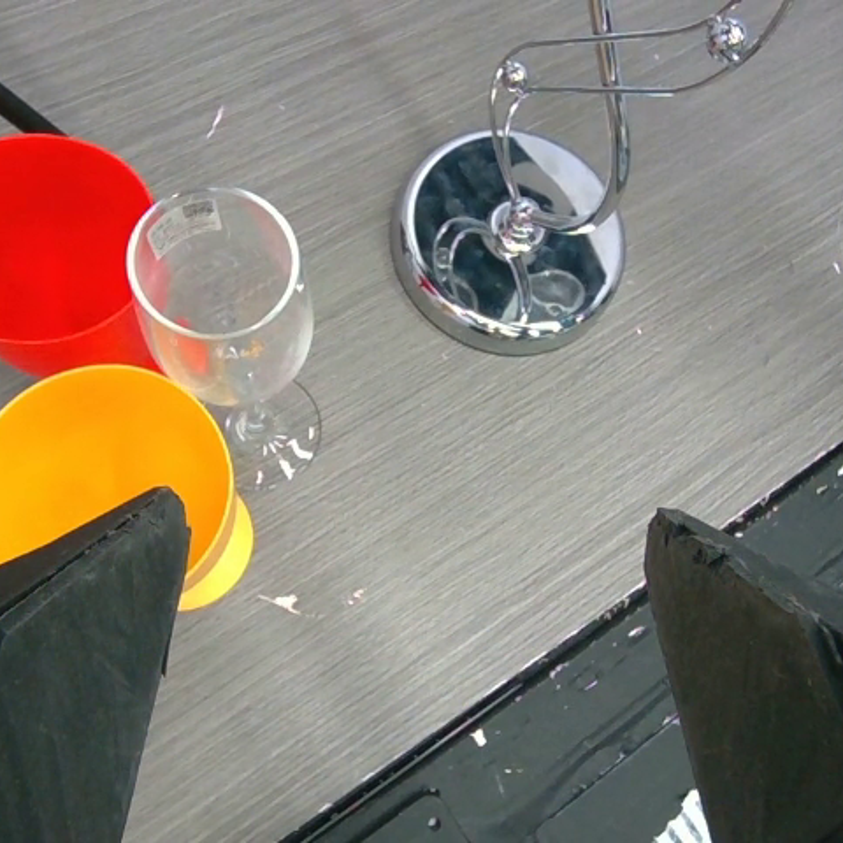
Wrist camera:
(1) With respect to the red cup seen at 21,211, does a leftward slide of the gripper in the camera image move it away from it or toward it?
Solution: toward it
(2) To line up the gripper with the red cup seen at 21,211, which way, right or left, should the red cup seen at 21,211 be moved in the camera's view?
Solution: right
